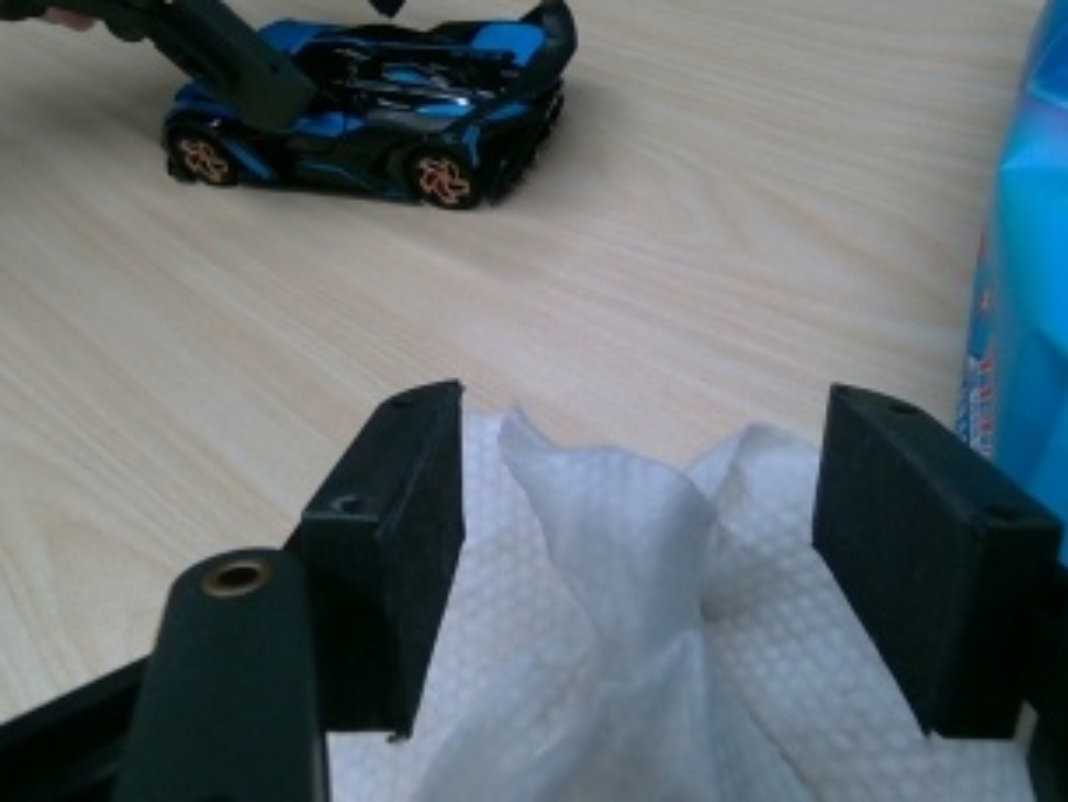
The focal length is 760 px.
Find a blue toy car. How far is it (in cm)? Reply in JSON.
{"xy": [425, 124], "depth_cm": 21.8}
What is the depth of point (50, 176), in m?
0.28
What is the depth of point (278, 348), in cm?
20.8
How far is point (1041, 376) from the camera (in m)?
0.10
